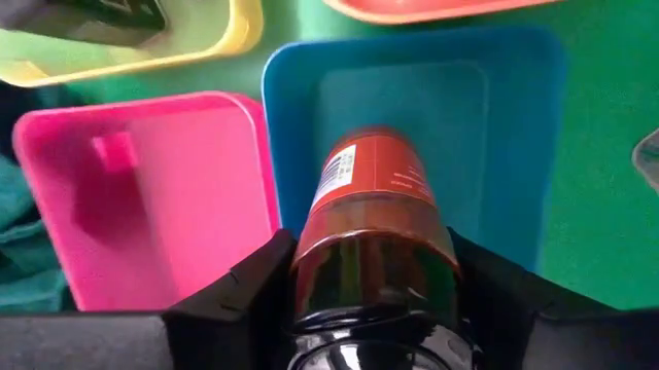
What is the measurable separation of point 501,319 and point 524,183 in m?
0.11

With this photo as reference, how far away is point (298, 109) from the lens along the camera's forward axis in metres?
0.20

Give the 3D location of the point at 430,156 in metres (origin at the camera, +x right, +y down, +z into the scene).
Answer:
(0.063, -0.021, 0.212)

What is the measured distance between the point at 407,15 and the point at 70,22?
0.481 ft

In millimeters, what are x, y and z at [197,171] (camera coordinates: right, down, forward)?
(-94, -13, 232)

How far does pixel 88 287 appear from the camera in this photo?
0.20 m

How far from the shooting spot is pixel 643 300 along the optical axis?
0.744 ft

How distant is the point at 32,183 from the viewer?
0.17 meters

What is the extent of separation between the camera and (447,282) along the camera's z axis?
0.07 metres

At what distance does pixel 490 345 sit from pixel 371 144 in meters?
0.07

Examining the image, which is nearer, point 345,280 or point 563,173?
point 345,280

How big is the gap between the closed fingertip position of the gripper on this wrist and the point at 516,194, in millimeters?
105

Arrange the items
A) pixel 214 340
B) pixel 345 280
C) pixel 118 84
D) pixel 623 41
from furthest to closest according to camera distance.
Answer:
pixel 118 84, pixel 623 41, pixel 345 280, pixel 214 340

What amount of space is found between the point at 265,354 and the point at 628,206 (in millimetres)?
249

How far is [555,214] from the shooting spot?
21.7cm

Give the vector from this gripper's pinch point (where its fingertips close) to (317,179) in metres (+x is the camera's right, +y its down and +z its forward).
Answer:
(-0.020, -0.026, 0.115)

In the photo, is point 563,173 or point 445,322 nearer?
point 445,322

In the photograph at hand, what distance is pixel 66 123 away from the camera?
7.17 inches

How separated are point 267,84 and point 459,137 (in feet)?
0.41

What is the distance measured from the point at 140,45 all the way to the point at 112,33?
33 millimetres

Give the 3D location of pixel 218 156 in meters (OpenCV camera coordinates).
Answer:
(-0.077, -0.022, 0.227)

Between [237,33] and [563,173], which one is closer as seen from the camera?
[237,33]

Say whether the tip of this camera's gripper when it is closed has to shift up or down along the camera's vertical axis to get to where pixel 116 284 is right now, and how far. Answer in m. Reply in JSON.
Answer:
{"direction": "down", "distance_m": 0.045}

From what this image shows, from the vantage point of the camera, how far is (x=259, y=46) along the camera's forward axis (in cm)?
20.6

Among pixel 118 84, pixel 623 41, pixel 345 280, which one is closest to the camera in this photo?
pixel 345 280

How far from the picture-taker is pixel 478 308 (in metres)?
0.08

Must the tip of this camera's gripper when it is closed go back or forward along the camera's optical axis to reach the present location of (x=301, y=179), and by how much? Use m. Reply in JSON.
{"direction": "forward", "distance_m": 0.096}
